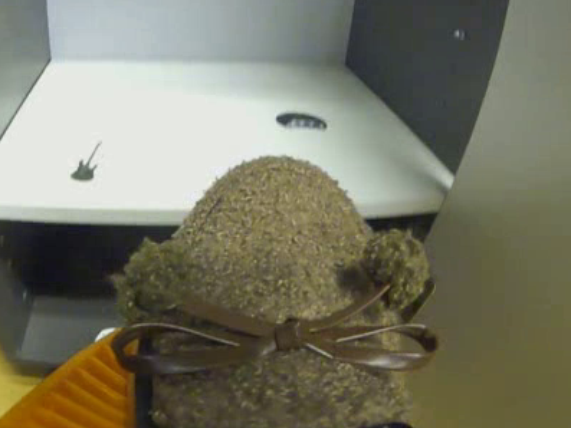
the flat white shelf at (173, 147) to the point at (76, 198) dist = 9 centimeters
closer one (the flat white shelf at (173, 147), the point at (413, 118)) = the flat white shelf at (173, 147)
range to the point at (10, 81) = 32 centimeters
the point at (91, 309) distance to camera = 40 centimeters
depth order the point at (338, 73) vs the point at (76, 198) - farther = the point at (338, 73)
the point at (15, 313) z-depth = 34 centimeters
